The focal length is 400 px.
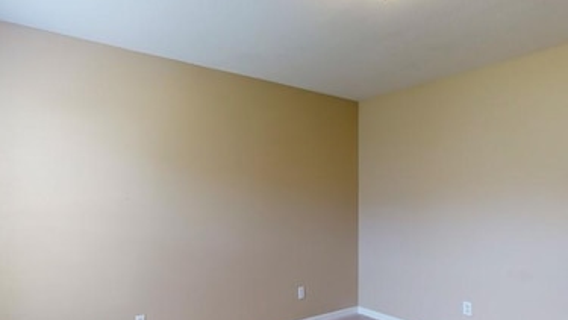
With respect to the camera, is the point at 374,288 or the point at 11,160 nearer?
the point at 11,160

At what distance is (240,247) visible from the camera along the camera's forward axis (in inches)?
135

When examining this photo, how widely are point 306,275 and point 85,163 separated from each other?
2316 mm

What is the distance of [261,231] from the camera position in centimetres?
359

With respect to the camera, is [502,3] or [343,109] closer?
[502,3]

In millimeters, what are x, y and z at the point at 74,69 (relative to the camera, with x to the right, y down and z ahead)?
(-1434, -613, 2671)

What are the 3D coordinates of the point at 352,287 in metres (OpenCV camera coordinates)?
(0.73, 1.40, 4.26)

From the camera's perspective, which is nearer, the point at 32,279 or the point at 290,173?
the point at 32,279

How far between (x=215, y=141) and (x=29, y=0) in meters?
1.60

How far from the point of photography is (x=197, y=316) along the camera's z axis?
3.10 metres

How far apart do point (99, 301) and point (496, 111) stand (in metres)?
3.39

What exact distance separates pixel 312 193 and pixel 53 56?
253 cm

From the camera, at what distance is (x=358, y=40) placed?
9.42 ft

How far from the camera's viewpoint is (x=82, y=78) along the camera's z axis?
270cm

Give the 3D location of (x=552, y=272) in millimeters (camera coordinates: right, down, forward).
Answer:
(1943, 832, 2978)

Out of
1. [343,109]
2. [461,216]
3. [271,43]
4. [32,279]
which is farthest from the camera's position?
[343,109]

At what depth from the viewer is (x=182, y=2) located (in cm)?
229

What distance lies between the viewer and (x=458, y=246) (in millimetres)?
3555

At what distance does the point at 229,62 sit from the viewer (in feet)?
10.7

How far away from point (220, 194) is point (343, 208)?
4.98ft

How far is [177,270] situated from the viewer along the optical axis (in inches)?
119

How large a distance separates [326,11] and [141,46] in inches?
52.9

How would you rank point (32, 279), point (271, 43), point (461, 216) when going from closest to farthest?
point (32, 279) < point (271, 43) < point (461, 216)
